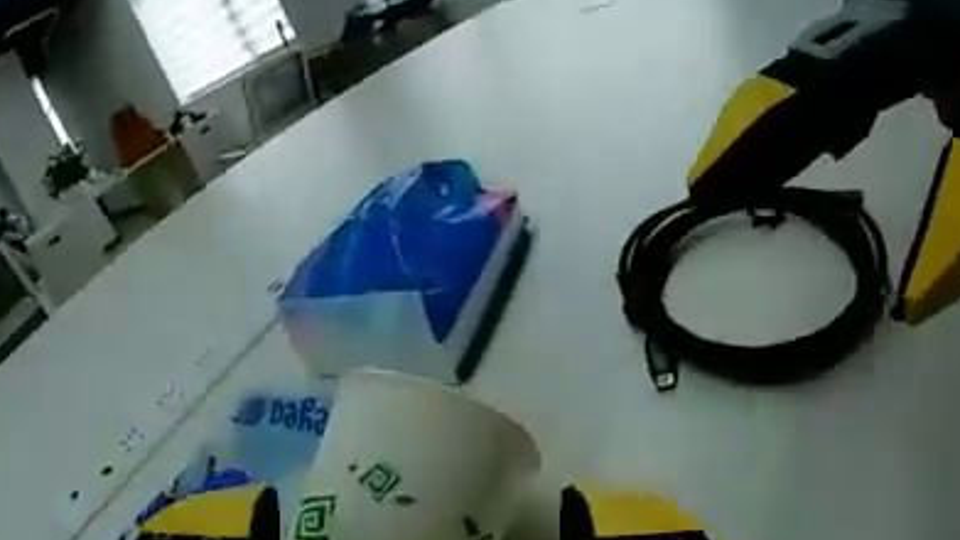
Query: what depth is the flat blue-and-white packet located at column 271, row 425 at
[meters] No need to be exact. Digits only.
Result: 0.23
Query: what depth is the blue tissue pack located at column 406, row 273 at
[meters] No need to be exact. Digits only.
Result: 0.24
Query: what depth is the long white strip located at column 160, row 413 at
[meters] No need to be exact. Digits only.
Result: 0.32
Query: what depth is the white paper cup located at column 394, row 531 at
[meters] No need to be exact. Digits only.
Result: 0.12
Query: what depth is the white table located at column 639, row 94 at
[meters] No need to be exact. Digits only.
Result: 0.46
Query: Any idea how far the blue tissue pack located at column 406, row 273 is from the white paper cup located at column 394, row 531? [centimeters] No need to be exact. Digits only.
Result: 14
